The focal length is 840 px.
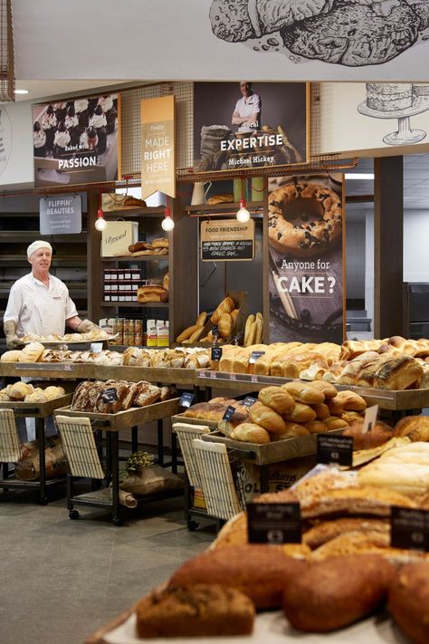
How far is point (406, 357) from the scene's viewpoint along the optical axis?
4547mm

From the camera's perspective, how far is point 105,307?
8.98 meters

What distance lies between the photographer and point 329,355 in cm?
540

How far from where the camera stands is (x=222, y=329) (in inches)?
307

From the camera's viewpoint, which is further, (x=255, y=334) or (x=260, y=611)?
(x=255, y=334)

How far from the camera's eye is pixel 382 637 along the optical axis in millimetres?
1495

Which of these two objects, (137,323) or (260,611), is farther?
(137,323)

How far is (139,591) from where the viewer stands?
166 inches

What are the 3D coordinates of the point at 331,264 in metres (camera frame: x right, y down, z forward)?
(1.01, -0.50, 7.23)

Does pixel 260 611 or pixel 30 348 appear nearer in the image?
pixel 260 611

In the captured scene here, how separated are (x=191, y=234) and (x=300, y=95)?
6.42 ft

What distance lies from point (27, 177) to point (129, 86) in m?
1.63

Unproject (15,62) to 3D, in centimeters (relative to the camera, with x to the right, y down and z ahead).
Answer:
(-73, -95, 308)

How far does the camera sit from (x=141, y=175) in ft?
25.8

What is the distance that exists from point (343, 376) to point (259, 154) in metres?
2.94

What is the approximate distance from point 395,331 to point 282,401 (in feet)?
12.1

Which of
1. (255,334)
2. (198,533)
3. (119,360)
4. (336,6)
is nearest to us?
(336,6)

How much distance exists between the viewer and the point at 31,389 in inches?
247

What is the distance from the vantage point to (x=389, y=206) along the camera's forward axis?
7414 mm

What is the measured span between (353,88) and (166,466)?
134 inches

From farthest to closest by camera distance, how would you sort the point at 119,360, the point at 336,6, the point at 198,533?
1. the point at 119,360
2. the point at 198,533
3. the point at 336,6

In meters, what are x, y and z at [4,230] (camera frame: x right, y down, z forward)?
(-2.75, -1.20, 11.00)

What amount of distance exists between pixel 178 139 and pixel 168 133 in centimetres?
14
